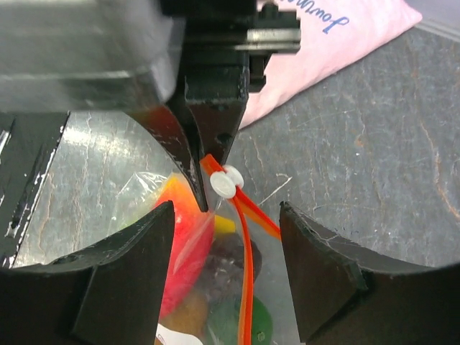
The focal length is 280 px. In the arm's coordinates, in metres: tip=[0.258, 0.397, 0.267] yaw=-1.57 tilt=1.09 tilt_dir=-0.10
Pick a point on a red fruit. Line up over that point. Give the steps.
Red fruit: at (194, 229)
Where the gripper would land: (216, 209)
Gap right in the image ≈ -0.010 m
Gap up in the image ≈ -0.013 m
Image right, in the arm's axes = (cos(yaw), sin(yaw)) = (cos(-1.57), sin(-1.57)) = (0.001, -1.000)
Image up, in the arm's axes = (-sin(yaw), cos(yaw)) = (1.000, 0.001)
Move = gap right × image right + gap up × image up = -0.010 × (0.001, -1.000) + (-0.013) × (1.000, 0.001) = (-0.013, 0.010) m
Goal = tip + move = (0.258, 0.397) + (-0.013, 0.010) = (0.245, 0.407) m
Length of the move = √((-0.013)² + 0.010²) = 0.016 m
Lined up before moving (within 0.02 m)? 0.016 < 0.02, so yes
